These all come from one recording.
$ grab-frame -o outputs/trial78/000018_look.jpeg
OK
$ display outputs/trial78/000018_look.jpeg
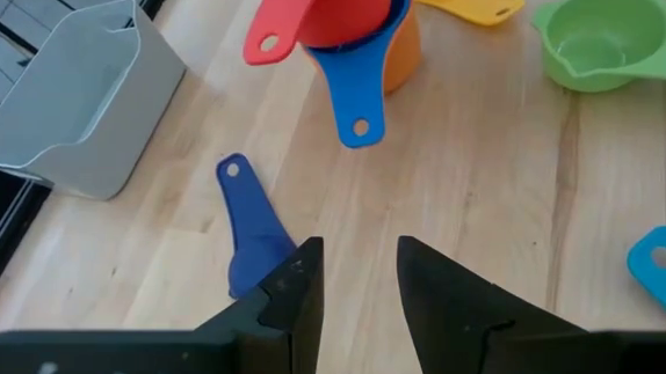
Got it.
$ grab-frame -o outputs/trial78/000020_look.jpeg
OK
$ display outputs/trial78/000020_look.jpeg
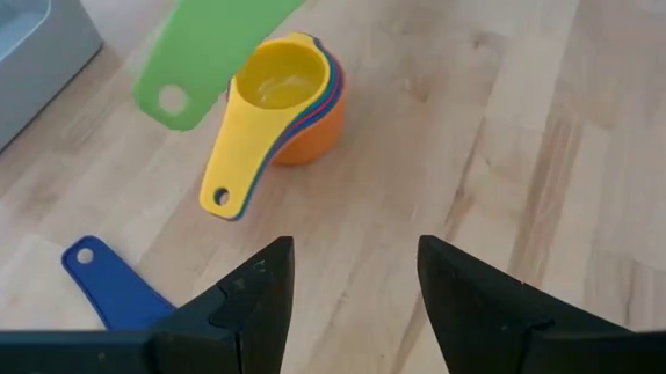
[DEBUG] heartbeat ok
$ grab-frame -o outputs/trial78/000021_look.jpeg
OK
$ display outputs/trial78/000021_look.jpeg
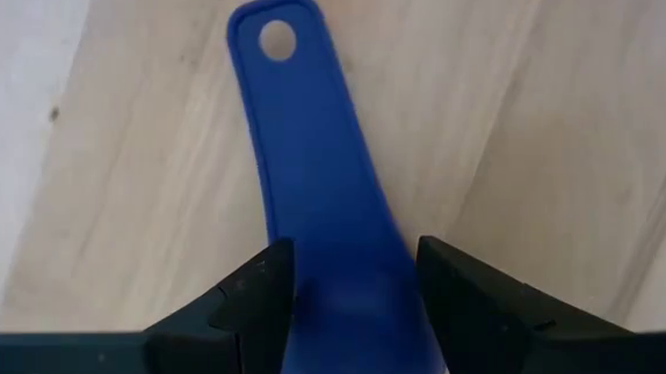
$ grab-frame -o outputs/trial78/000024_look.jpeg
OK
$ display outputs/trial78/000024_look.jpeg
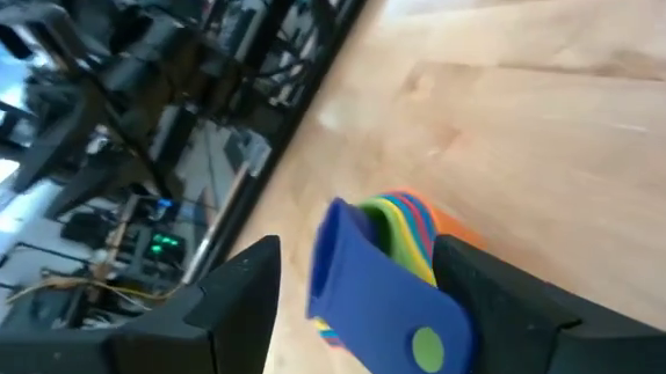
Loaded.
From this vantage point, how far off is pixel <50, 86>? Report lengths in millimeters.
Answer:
257mm from the camera.
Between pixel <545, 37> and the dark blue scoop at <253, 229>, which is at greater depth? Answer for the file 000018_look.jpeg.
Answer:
The dark blue scoop at <253, 229>, I'd say.
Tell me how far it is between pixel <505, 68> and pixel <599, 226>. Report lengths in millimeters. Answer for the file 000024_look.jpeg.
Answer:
Around 126mm.
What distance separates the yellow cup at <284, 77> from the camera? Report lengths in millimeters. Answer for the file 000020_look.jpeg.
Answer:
About 274mm from the camera.
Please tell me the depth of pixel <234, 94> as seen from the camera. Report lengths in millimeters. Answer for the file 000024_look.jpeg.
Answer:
Pixel <234, 94> sits about 496mm away.
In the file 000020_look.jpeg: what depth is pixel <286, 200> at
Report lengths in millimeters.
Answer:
Pixel <286, 200> sits about 279mm away.
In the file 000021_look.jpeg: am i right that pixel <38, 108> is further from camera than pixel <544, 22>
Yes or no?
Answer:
yes
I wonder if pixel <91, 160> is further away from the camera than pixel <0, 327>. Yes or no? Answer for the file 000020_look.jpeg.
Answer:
yes
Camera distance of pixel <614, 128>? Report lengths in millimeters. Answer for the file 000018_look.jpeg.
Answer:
218mm.
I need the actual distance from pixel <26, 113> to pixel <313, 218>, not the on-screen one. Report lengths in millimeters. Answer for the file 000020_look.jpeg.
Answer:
I get 271mm.
